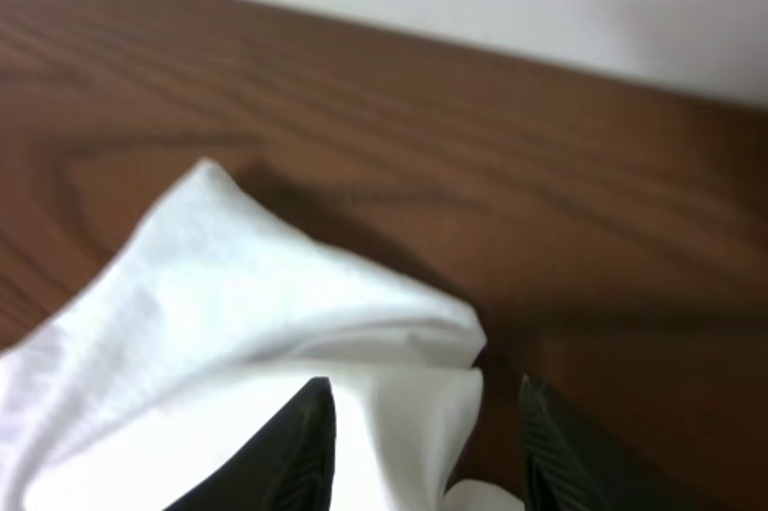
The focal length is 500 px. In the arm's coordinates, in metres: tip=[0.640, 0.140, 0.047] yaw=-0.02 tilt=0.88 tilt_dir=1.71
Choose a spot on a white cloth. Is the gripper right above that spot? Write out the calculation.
White cloth: at (231, 309)
Where the gripper would land: (445, 427)
Error right in the image ≈ -0.067 m
Error up in the image ≈ 0.034 m
Image right, in the arm's axes = (cos(yaw), sin(yaw)) = (cos(-0.02), sin(-0.02)) = (1.000, -0.020)
Image up, in the arm's axes = (-sin(yaw), cos(yaw)) = (0.020, 1.000)
Move = error right × image right + error up × image up = -0.067 × (1.000, -0.020) + 0.034 × (0.020, 1.000) = (-0.066, 0.035) m
Target = tip + move = (0.640, 0.140) + (-0.066, 0.035) = (0.574, 0.175) m
Length of the move = √((-0.066)² + 0.035²) = 0.075 m
Lined up (within 0.02 m)? 0.075 ≥ 0.02, so no
